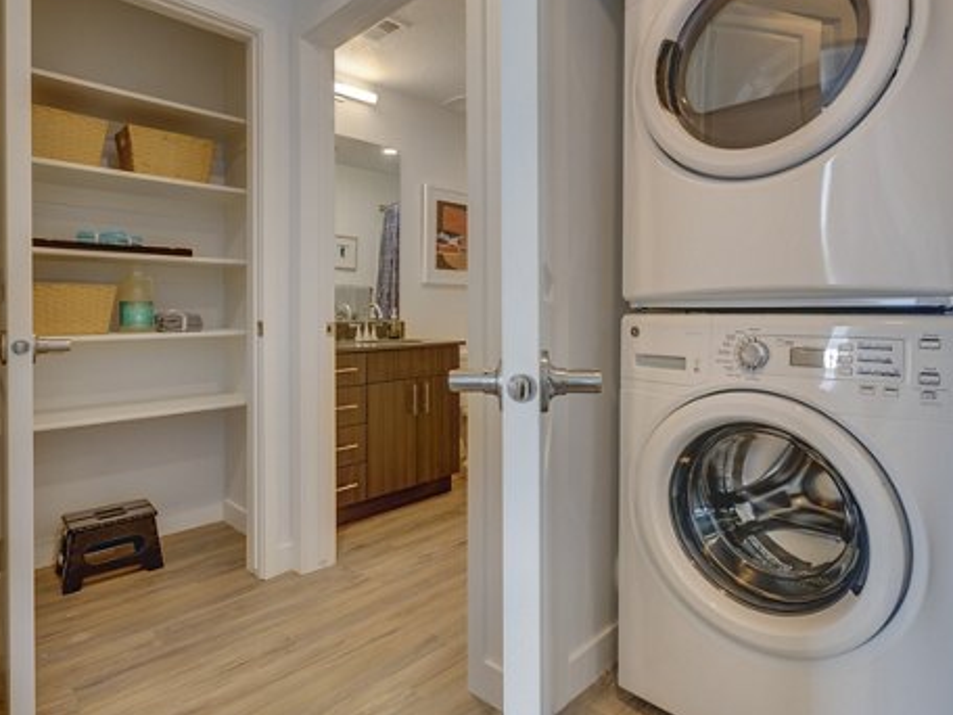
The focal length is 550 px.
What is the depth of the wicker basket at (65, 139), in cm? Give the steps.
Endpoints: (31, 129), (105, 144)
Real size: about 26.8 cm
Size in the image = sqrt((105 - 31)^2 + (144 - 129)^2) = 76 px
Depth = focal length * real size / size in the image = 550 * 26.8 / 76 = 193.9 cm
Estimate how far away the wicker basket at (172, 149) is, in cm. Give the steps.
Endpoints: (115, 144), (214, 163)
Real size: about 39.8 cm
Size in the image = sqrt((214 - 115)^2 + (163 - 144)^2) = 101 px
Depth = focal length * real size / size in the image = 550 * 39.8 / 101 = 216.7 cm
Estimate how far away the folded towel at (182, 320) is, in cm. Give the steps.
Endpoints: (156, 320), (203, 320)
Real size: about 19.6 cm
Size in the image = 203 - 156 = 47 px
Depth = focal length * real size / size in the image = 550 * 19.6 / 47 = 229.4 cm
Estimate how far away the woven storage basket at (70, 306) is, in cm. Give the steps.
Endpoints: (33, 309), (115, 309)
Real size: about 29.5 cm
Size in the image = 115 - 33 = 82 px
Depth = focal length * real size / size in the image = 550 * 29.5 / 82 = 197.9 cm
